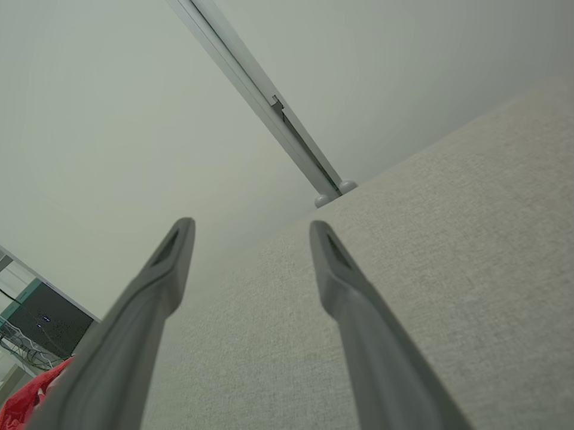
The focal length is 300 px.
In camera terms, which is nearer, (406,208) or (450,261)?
(450,261)

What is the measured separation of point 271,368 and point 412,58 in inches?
22.77

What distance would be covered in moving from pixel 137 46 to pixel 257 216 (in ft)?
1.52

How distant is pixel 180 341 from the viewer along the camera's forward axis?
374 millimetres

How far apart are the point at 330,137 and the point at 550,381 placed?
0.56m

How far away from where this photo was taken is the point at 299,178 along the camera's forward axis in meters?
0.70

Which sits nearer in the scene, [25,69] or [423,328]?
[423,328]

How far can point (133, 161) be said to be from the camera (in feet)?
2.27

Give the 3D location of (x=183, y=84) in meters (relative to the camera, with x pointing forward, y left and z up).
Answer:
(0.596, 0.219, 0.278)

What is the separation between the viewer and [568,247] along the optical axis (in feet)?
0.63

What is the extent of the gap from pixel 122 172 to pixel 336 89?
555 millimetres

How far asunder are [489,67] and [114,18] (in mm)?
726

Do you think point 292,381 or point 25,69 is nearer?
point 292,381

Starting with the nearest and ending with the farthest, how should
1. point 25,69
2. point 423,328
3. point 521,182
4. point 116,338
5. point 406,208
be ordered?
1. point 116,338
2. point 423,328
3. point 521,182
4. point 406,208
5. point 25,69

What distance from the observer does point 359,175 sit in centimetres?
69.1

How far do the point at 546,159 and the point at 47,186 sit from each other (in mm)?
1009

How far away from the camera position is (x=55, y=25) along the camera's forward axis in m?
0.54

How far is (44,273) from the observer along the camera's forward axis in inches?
36.48

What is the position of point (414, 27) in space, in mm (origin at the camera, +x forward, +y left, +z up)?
(532, -225, 335)

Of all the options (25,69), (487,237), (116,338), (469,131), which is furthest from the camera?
(25,69)

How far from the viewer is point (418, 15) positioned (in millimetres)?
524

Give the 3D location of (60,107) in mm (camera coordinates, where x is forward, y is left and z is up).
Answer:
(626, 536, 257)

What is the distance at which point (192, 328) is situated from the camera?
1.256ft
